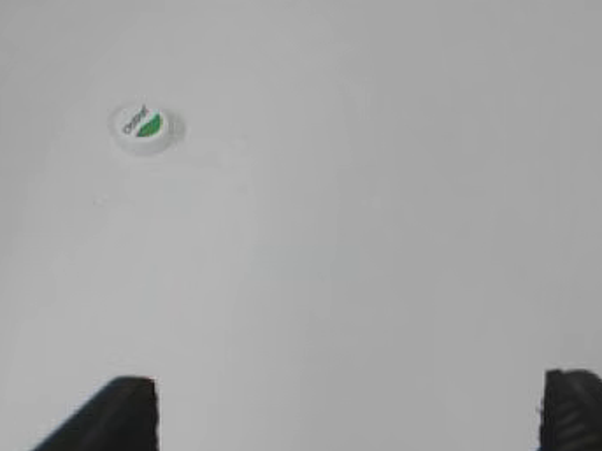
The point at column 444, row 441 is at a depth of 42.1 cm.
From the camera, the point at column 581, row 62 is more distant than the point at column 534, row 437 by 14.9 cm.
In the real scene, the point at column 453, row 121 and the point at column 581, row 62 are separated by 10.6 cm, point to point.
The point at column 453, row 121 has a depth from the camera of 54.0 cm.
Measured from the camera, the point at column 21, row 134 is 53.4 cm away.
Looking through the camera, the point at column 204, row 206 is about 50.5 cm away.
